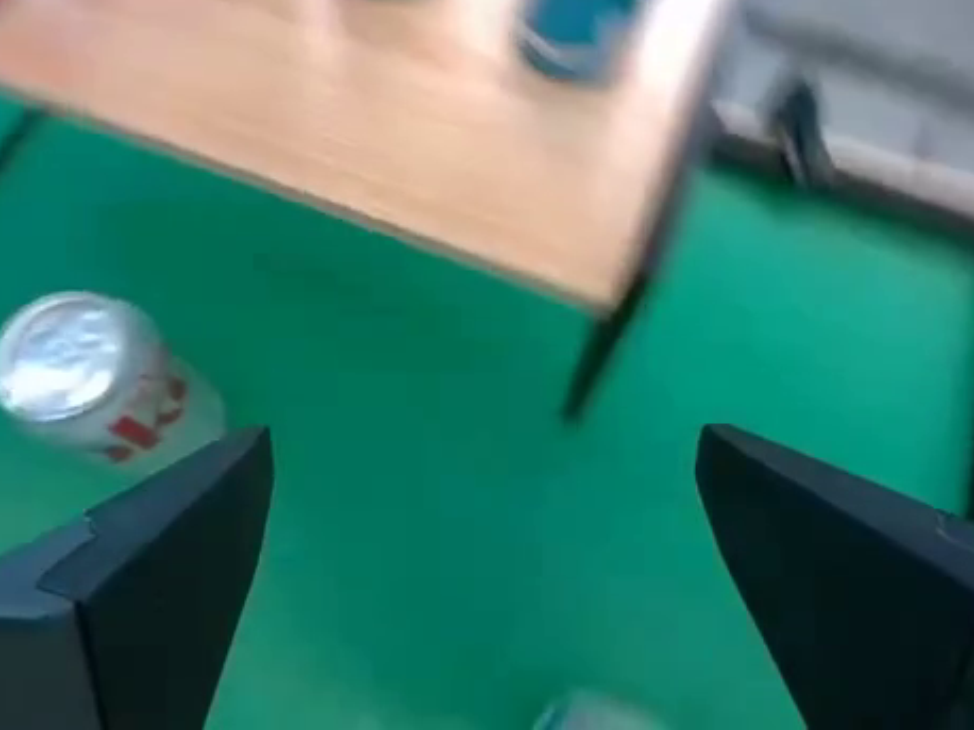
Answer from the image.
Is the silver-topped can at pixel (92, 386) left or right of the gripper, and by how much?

143 mm left.

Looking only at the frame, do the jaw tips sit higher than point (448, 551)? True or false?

True.

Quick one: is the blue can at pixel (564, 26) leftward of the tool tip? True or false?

False.

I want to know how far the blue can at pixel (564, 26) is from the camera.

About 266 mm.

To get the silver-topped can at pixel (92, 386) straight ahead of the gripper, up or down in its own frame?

Down.

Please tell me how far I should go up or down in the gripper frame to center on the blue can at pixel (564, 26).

78 mm up.

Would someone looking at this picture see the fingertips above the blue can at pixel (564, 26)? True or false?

False.

